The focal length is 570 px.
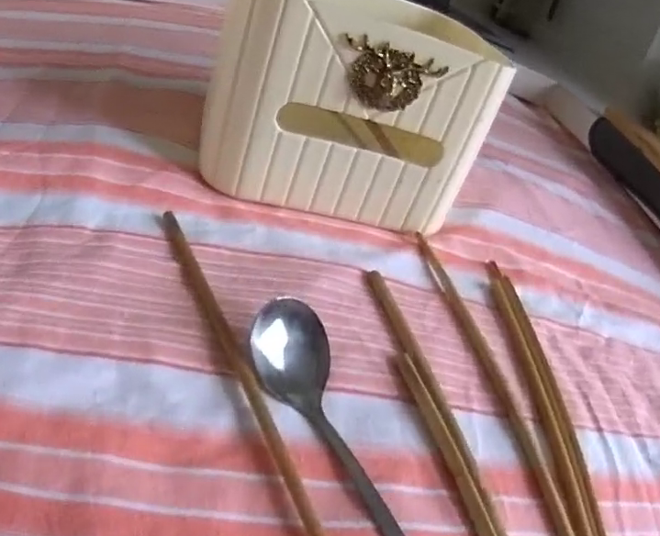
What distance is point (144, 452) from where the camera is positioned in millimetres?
183

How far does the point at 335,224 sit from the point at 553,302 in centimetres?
15.8

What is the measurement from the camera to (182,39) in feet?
1.754

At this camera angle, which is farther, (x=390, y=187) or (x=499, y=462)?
(x=390, y=187)

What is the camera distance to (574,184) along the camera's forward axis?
1.912 feet

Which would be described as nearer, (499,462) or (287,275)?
(499,462)

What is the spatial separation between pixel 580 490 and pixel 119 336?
0.224m

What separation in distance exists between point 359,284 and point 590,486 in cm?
15.7

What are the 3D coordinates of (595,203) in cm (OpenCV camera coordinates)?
(28.9, -8.1, 56.9)

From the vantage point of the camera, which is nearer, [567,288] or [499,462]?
[499,462]

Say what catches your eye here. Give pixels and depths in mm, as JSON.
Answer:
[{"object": "metal spoon", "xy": [342, 450], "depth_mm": 212}, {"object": "cream utensil holder", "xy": [352, 112], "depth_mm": 304}]

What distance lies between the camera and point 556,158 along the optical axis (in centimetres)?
63.8

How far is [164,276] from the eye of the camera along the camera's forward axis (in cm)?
25.5

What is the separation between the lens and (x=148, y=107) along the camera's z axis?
38.6 centimetres

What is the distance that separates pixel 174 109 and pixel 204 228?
0.145 meters

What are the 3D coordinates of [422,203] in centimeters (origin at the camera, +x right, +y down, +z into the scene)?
(5.8, -4.1, 34.8)

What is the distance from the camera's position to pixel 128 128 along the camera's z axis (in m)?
0.352

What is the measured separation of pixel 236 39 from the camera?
28.4cm
